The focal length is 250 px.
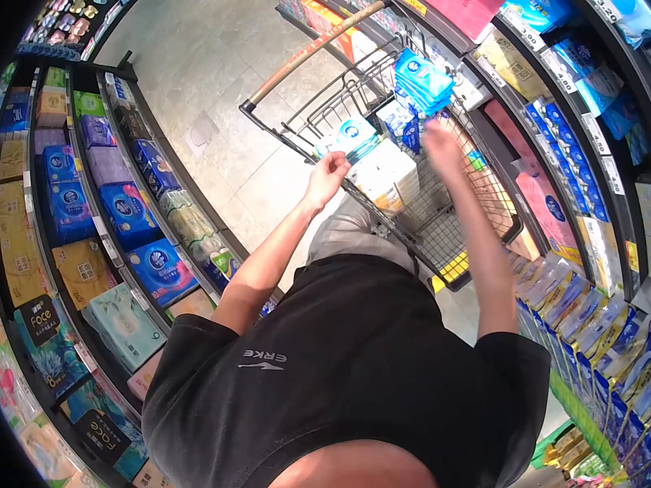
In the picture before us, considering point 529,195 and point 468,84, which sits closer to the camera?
point 468,84

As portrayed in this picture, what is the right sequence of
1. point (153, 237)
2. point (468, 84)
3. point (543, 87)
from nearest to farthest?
1. point (543, 87)
2. point (468, 84)
3. point (153, 237)

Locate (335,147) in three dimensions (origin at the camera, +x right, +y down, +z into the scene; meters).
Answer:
(0.022, -0.246, 0.609)

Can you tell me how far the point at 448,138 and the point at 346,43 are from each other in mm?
884

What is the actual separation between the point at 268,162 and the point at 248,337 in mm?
1329

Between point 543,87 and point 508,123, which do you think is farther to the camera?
point 508,123

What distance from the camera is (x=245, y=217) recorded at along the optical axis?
1.508 m

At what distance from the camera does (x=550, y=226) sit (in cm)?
65.5

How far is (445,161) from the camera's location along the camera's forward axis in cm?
39.7

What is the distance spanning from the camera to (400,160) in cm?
59.1

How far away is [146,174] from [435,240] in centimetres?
162.5

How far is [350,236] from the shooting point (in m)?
0.642

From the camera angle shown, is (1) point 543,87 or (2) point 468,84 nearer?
(1) point 543,87

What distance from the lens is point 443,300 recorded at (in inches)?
54.36

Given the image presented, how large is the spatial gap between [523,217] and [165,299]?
1473 mm

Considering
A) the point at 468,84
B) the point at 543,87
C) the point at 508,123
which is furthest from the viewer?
the point at 508,123

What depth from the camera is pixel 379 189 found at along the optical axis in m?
0.620

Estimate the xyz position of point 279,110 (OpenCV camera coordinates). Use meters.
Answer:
(-0.290, -0.789, 1.320)

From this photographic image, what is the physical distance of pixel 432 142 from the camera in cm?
42.7

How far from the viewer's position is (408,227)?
1.158 meters

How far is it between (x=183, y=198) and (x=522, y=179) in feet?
5.615

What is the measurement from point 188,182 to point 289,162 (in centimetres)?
73.6

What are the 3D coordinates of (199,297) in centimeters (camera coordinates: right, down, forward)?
(-55.6, 22.9, 98.3)
